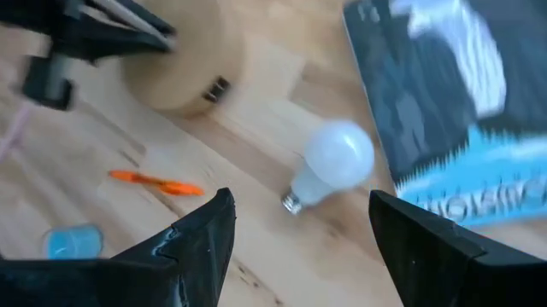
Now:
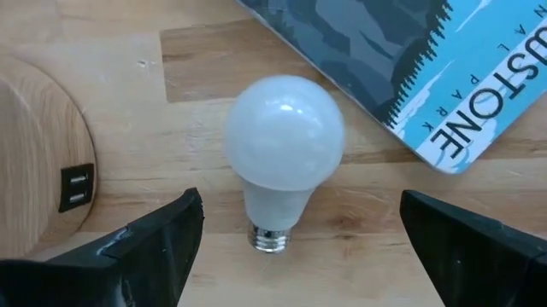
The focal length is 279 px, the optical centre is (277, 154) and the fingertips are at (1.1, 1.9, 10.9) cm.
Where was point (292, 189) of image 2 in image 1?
[325, 180]
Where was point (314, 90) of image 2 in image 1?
[367, 141]
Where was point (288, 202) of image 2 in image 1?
[318, 188]
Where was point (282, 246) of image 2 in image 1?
[296, 212]
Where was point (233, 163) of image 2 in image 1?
[305, 153]
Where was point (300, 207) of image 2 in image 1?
[322, 196]
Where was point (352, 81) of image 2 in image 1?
[391, 149]
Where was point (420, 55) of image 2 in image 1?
[437, 158]
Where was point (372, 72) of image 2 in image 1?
[405, 152]
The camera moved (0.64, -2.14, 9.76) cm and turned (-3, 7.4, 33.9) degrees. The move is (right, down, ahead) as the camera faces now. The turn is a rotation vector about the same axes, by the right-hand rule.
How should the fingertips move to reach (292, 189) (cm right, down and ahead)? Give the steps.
Match in image 1: (325, 180)
Lens distortion: small
Corrected for the turn = (325, 180) rotated by (3, -7.4, -33.9) degrees = (293, 145)
Parallax in y = 145 - 189 = -44 px
Pixels from centre = 145 - 154 = -9 px
Depth = (focal length · move down - pixels from centre · move ahead) / parallax = (279 · (-2.14) - (-9) · 9.76) / (-44) = (-597.06 - (-87.84)) / (-44) = -509.22 / (-44) = 11.6 cm
Right of the camera = (x - centre x) · depth / focal length = (292 - 277) · 11.6 / 279 = 0.6 cm
Down from the camera = (y - centre y) · depth / focal length = (189 - 154) · 11.6 / 279 = 1.5 cm
From the fingertips = (right, down, depth) - fingertips = (0.6, 1.5, 11.6) - (1.1, 1.9, 10.9) = (-0.5, -0.4, 0.7) cm
Between the fingers? maybe
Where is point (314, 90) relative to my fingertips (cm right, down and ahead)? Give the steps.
Match in image 1: (367, 141)
Lens distortion: small
Corrected for the turn = (367, 141) rotated by (3, -7.4, -33.9) degrees = (305, 91)
Parallax in x = 305 - 314 = -9 px, too small to triangulate
Depth by eye ≈ 11.6 cm
Right of the camera = (x - centre x) · depth / focal length = (314 - 277) · 11.6 / 279 = 1.5 cm
Down from the camera = (y - centre y) · depth / focal length = (90 - 154) · 11.6 / 279 = -2.7 cm
From the fingertips = (right, down, depth) - fingertips = (1.5, -2.7, 11.6) - (1.1, 1.9, 10.9) = (0.4, -4.6, 0.7) cm
Between the fingers? no
